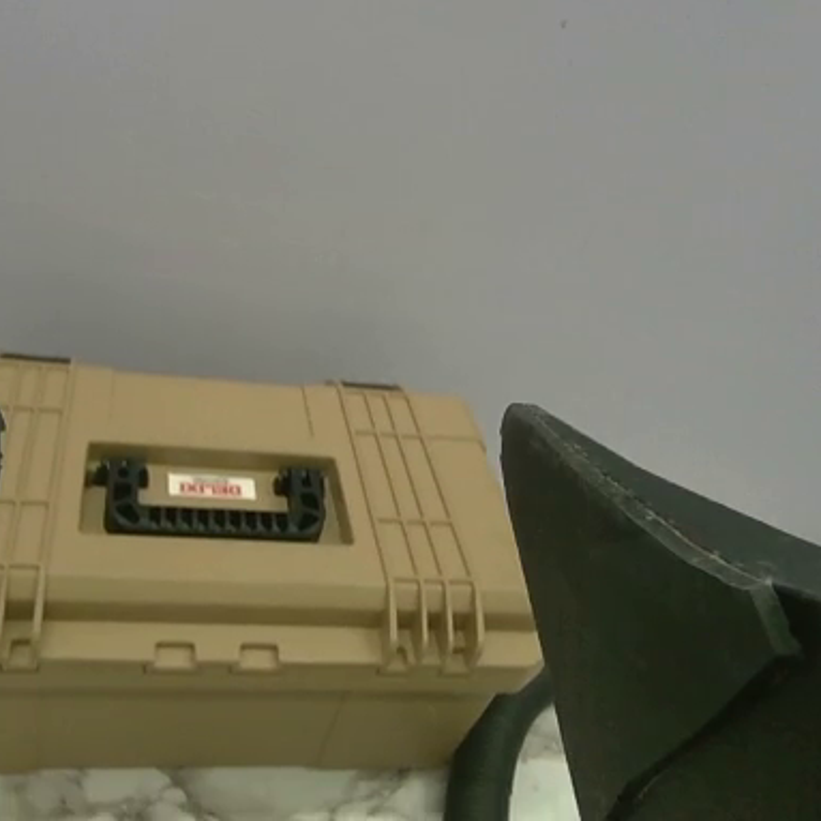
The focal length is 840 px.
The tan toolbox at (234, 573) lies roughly 14.5 in from the fingertips.
